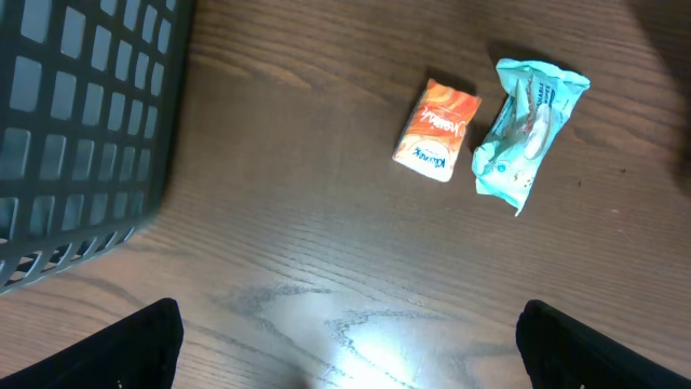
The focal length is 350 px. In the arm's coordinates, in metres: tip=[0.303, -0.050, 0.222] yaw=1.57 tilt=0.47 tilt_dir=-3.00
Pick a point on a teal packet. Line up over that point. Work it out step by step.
Teal packet: pixel (543, 88)
Going straight down, the gripper lands at: (364, 233)
Error right in the image ~ 0.138 m
Error up in the image ~ 0.119 m
Image right, in the arm's axes = (cos(yaw), sin(yaw)) = (cos(1.57), sin(1.57)) = (0.001, 1.000)
Image up, in the arm's axes = (-sin(yaw), cos(yaw)) = (-1.000, 0.001)
Move = error right * image right + error up * image up = 0.138 * (0.001, 1.000) + 0.119 * (-1.000, 0.001) = (-0.119, 0.138) m
New position = tip + move = (0.303, -0.050) + (-0.119, 0.138) = (0.184, 0.088) m
Distance to move = sqrt((-0.119)**2 + 0.138**2) = 0.182 m
Lined up before moving (within 0.02 m)? 0.182 >= 0.02, so no
